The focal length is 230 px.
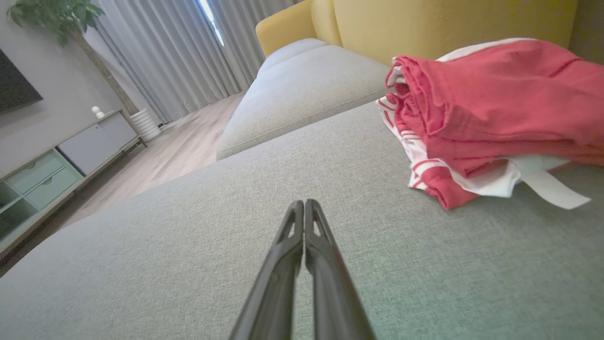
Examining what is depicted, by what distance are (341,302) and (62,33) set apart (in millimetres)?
3826

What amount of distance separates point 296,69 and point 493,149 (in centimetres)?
93.9

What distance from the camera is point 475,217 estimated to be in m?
0.159

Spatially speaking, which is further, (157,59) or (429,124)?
(157,59)

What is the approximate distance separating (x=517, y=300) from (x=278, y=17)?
2869 millimetres

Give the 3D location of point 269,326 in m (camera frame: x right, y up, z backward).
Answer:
(-0.008, -0.033, -0.055)

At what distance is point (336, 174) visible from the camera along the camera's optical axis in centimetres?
24.6

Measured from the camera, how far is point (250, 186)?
28.9 cm

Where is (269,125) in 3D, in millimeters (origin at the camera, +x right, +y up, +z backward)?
(-86, 163, -597)

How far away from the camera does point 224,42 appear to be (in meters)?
3.113

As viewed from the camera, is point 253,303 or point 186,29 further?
point 186,29

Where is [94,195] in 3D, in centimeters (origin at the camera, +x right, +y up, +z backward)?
(-183.8, -5.9, -199.7)

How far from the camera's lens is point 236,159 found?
398 mm

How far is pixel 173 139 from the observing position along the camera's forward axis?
2539 millimetres

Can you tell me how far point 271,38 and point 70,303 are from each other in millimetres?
2770

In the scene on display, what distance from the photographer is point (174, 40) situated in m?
3.058

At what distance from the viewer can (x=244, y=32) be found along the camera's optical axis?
3.055 meters

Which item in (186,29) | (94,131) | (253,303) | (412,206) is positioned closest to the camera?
(253,303)

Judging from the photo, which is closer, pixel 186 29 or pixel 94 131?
pixel 94 131

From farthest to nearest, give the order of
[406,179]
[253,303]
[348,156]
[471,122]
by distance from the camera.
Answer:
1. [348,156]
2. [406,179]
3. [471,122]
4. [253,303]

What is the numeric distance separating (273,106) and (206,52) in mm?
3257

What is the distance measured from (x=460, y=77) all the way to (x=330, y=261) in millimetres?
178

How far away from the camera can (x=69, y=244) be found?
0.377 meters
